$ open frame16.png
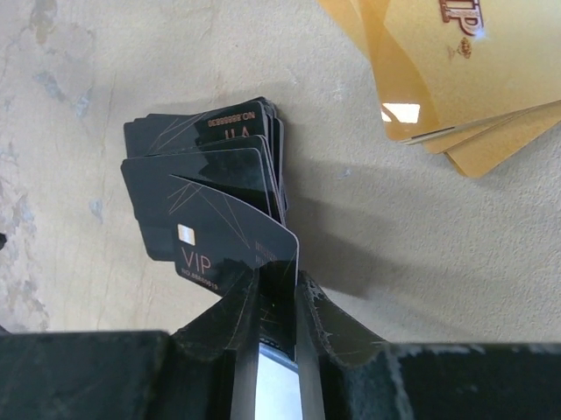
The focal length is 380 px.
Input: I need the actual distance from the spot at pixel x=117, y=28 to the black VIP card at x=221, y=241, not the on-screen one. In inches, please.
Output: 5.8
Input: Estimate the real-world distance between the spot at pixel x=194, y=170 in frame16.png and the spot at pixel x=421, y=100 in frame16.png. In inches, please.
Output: 3.8
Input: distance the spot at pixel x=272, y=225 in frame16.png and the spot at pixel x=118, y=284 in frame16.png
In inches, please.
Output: 7.0
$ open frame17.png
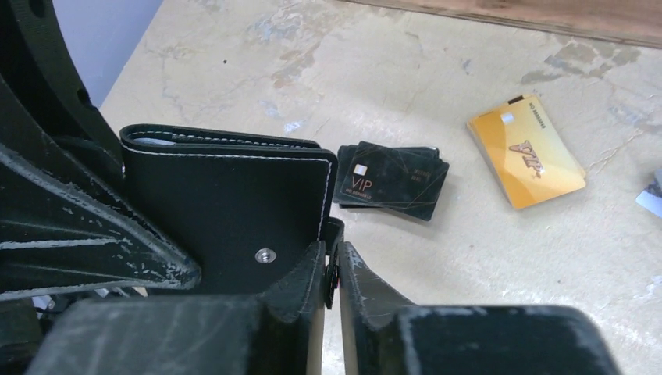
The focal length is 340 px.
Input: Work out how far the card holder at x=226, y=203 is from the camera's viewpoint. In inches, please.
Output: 5.1
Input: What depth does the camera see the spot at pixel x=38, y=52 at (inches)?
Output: 4.3
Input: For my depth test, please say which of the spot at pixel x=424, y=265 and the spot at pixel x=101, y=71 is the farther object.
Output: spot at pixel x=101, y=71
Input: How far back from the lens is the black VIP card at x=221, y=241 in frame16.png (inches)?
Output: 6.4
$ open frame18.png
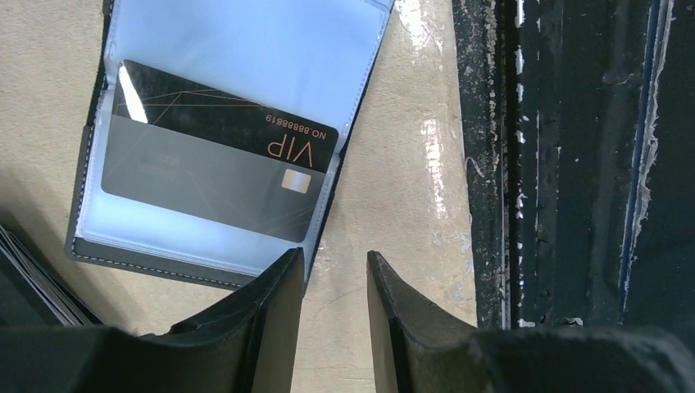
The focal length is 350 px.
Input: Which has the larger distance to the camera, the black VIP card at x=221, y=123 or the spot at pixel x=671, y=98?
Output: spot at pixel x=671, y=98
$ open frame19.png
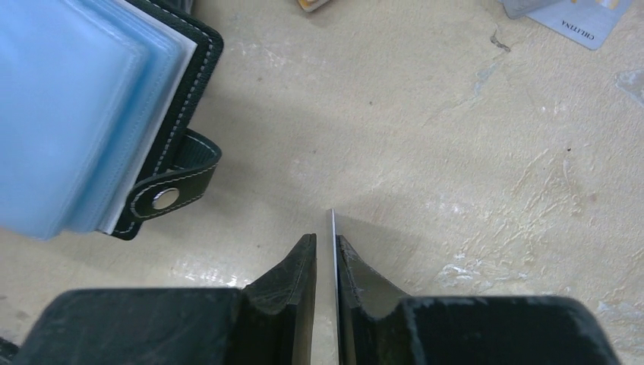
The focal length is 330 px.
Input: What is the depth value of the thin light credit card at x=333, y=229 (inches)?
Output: 7.1
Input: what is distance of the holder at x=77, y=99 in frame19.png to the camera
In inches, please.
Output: 4.2
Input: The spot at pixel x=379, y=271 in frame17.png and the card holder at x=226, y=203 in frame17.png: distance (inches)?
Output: 8.2
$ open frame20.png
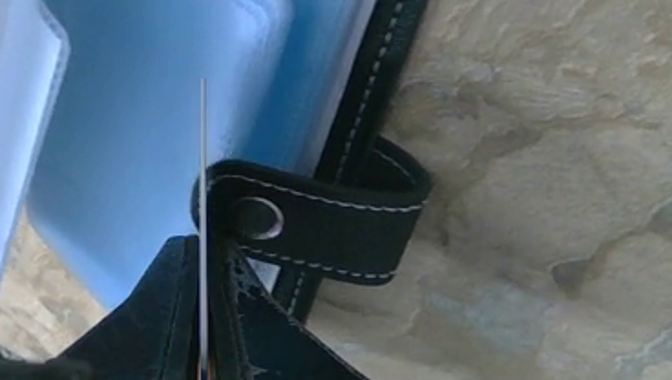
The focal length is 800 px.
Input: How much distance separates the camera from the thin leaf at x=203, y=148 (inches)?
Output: 5.8
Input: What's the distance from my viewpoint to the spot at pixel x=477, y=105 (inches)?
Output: 5.8
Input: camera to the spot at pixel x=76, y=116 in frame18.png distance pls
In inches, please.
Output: 5.7
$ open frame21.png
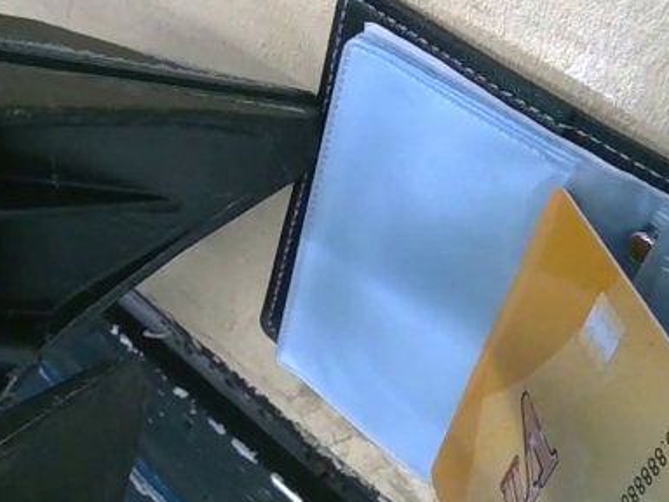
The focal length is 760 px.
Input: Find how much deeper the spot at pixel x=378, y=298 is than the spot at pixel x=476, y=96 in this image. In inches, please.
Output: 1.4
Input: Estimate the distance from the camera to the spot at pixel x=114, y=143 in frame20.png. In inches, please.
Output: 6.4
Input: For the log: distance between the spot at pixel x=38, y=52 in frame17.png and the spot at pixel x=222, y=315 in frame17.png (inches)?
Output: 5.1
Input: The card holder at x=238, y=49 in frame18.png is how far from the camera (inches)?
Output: 5.3
